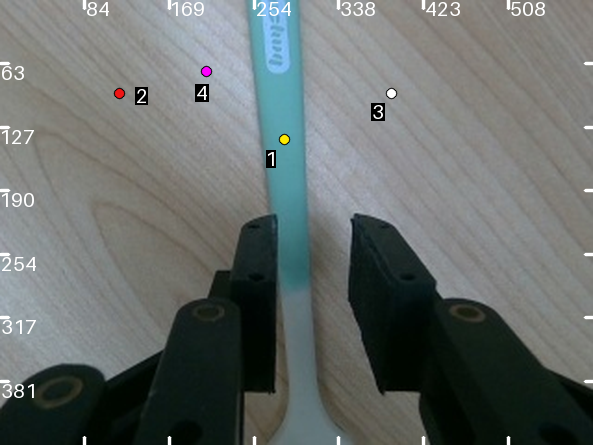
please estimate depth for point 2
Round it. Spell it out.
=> twelve centimetres
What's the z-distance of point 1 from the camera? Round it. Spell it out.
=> twelve centimetres
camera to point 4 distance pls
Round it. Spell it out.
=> twelve centimetres
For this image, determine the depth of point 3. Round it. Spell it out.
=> thirteen centimetres
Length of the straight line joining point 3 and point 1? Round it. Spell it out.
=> four centimetres
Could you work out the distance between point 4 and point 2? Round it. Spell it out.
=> three centimetres
